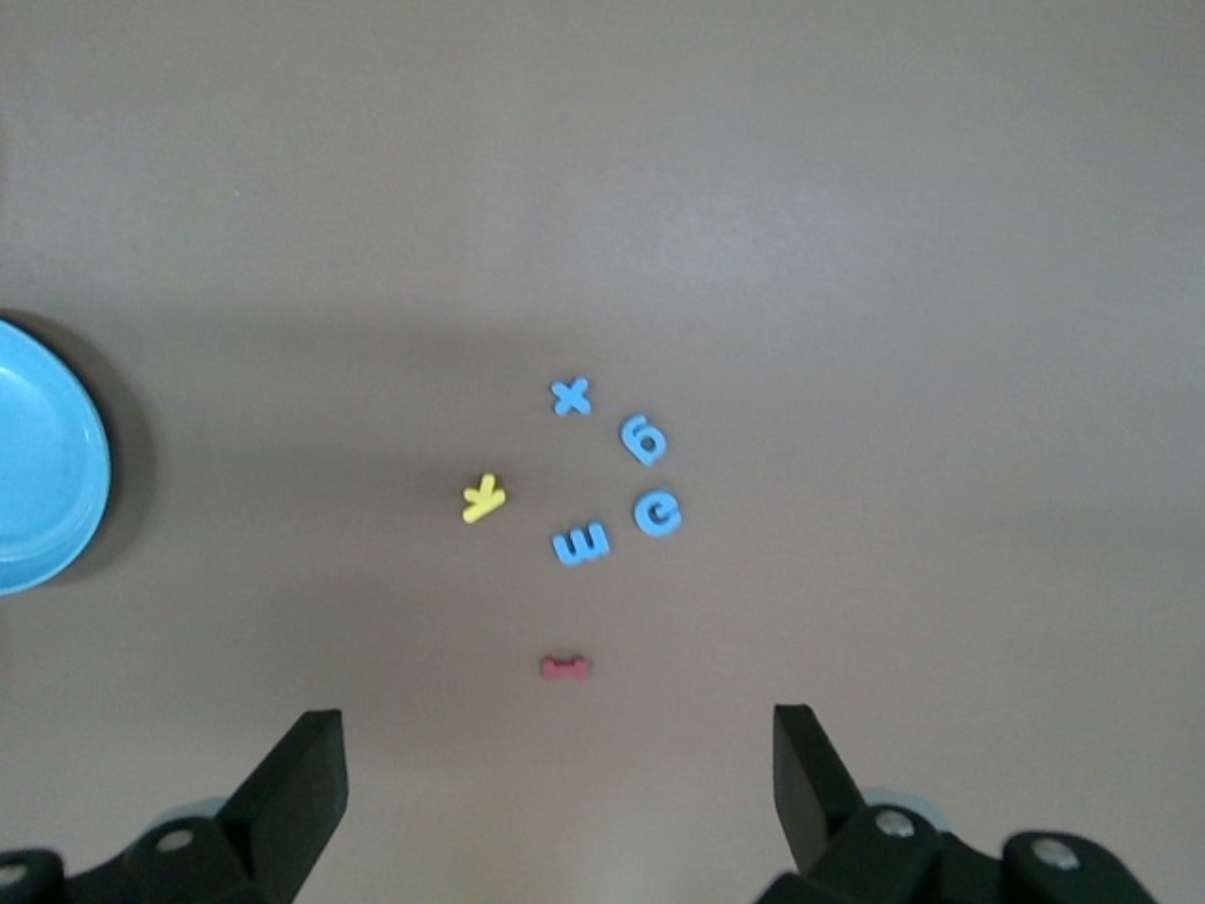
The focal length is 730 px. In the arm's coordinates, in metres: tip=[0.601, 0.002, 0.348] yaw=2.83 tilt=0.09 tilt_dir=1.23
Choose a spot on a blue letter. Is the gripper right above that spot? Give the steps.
Blue letter: pixel (575, 550)
Where the gripper would land: (587, 435)
Error right in the picture ≈ -0.010 m
Error up in the picture ≈ -0.084 m
Picture right, in the arm's axes = (cos(yaw), sin(yaw)) = (cos(2.83), sin(2.83)) = (-0.952, 0.307)
Picture up, in the arm's axes = (-sin(yaw), cos(yaw)) = (-0.307, -0.952)
Move = error right × picture right + error up × picture up = -0.010 × (-0.952, 0.307) + (-0.084) × (-0.307, -0.952) = (0.035, 0.077) m
Target = tip + move = (0.601, 0.002) + (0.035, 0.077) = (0.636, 0.079) m
Length of the move = √(0.035² + 0.077²) = 0.085 m
Lined up (within 0.02 m)? 0.085 ≥ 0.02, so no
